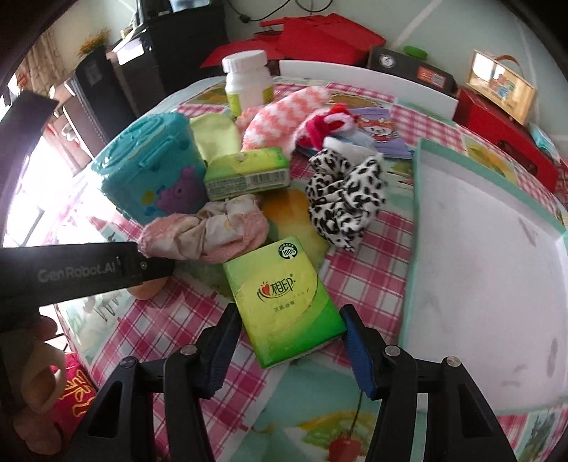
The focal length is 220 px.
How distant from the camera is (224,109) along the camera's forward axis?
0.287 m

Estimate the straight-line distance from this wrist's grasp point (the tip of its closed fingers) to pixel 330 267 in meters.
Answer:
0.040

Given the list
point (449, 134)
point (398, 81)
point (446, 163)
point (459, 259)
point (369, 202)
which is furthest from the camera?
point (398, 81)

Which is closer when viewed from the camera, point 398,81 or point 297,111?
point 297,111

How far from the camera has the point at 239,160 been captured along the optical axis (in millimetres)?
158

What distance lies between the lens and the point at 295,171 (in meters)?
0.192

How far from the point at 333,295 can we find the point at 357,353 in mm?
54

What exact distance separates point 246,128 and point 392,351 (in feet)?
0.851

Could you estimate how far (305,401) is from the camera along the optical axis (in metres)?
0.102

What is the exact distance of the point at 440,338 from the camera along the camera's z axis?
10.8 centimetres

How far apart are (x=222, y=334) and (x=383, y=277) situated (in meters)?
0.107

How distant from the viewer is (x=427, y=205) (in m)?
0.160

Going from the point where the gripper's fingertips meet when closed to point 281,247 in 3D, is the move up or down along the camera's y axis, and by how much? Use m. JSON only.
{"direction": "up", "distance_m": 0.038}

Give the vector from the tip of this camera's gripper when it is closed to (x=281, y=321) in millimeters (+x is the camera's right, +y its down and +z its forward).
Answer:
(-4, -4, -32)

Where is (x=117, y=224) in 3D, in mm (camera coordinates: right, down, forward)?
(-190, -29, 188)

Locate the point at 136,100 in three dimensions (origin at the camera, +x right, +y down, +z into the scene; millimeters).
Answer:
(-633, -625, 578)

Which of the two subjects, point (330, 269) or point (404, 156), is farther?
point (404, 156)

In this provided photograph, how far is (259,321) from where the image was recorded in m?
0.097

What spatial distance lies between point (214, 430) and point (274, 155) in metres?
0.194

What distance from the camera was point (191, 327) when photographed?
0.426 ft

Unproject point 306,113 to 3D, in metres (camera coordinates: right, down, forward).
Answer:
(0.018, -0.131, 0.179)

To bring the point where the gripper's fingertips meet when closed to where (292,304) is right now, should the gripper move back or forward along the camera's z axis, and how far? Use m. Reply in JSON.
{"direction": "back", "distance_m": 0.028}

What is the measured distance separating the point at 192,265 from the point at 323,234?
10.0 cm

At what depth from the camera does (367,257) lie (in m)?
0.145

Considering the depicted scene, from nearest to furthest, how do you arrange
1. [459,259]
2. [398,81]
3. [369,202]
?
[369,202]
[459,259]
[398,81]

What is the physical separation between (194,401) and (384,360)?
0.221ft
